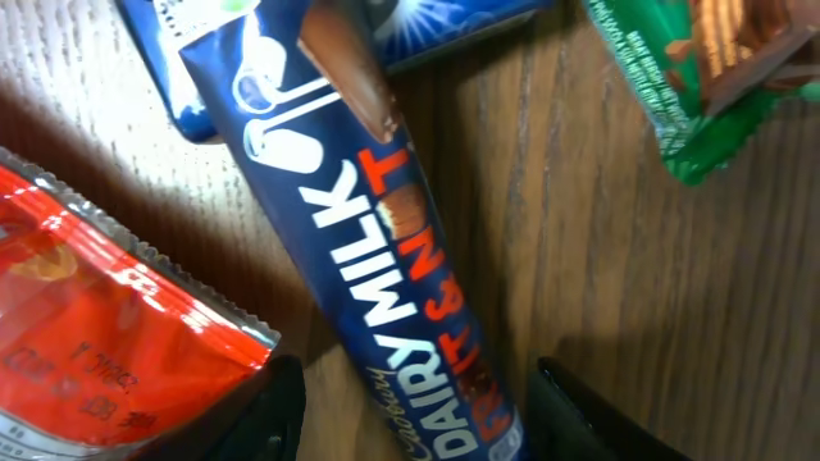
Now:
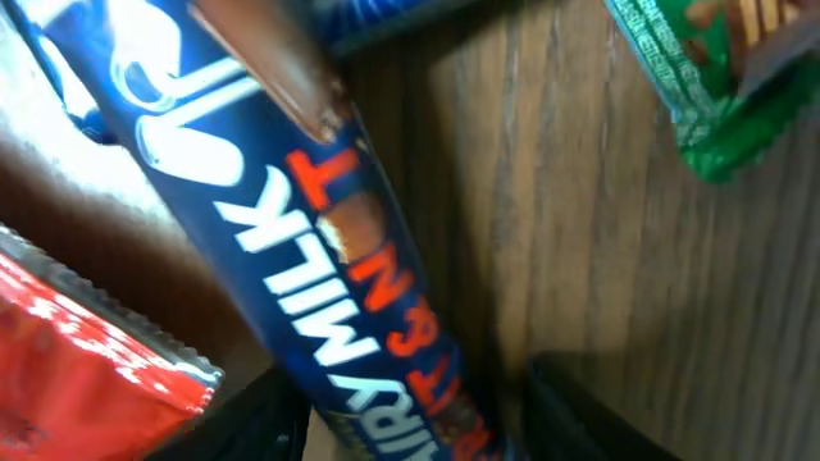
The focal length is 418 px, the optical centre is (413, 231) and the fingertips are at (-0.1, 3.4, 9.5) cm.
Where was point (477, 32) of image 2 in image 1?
[497, 59]
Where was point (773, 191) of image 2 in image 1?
[741, 195]
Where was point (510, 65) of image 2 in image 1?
[524, 86]
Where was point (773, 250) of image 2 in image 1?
[742, 246]
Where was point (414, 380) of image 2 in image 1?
[443, 341]
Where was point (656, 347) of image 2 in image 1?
[644, 330]
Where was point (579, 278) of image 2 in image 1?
[579, 267]
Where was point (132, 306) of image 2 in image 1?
[202, 280]
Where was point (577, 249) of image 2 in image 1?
[577, 242]
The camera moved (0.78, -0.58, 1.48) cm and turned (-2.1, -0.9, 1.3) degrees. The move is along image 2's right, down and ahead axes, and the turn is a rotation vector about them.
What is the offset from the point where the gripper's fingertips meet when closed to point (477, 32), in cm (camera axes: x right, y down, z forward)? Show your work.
Same point in image 1: (497, 59)
Lens distortion: small
Without the rotation = (497, 59) rotated by (2.1, 0.9, -1.3) degrees = (501, 38)
Shift in x = 501 - 477 = 24 px
Pixels from centre = 501 - 413 = 88 px
Depth = (focal length * move right - pixels from centre * move ahead) / shift = (418 * 0.78 - 88 * 1.48) / 24 = (326.04 - 130.24) / 24 = 195.8 / 24 = 8.2 cm
Right of the camera = (x - centre x) * depth / focal length = (477 - 413) * 8.2 / 418 = 1.3 cm
Down from the camera = (y - centre y) * depth / focal length = (32 - 231) * 8.2 / 418 = -3.9 cm
Offset = (right, down, depth) - fingertips = (1.3, -3.9, 8.2) - (-0.1, 3.4, 9.5) = (1.4, -7.3, -1.3) cm
If I closed now, would that point be between the fingertips? no
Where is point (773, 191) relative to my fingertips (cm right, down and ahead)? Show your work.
Same point in image 1: (741, 195)
Lens distortion: small
Without the rotation = (741, 195) rotated by (2.1, 0.9, -1.3) degrees = (752, 171)
Shift in x = 752 - 773 = -21 px
Pixels from centre = 752 - 413 = 339 px
Depth = (focal length * move right - pixels from centre * move ahead) / shift = (418 * 0.78 - 339 * 1.48) / (-21) = (326.04 - 501.72) / (-21) = -175.68 / (-21) = 8.4 cm
Right of the camera = (x - centre x) * depth / focal length = (773 - 413) * 8.4 / 418 = 7.2 cm
Down from the camera = (y - centre y) * depth / focal length = (191 - 231) * 8.4 / 418 = -0.8 cm
Offset = (right, down, depth) - fingertips = (7.2, -0.8, 8.4) - (-0.1, 3.4, 9.5) = (7.3, -4.2, -1.1) cm
If I closed now, would that point be between the fingertips? no
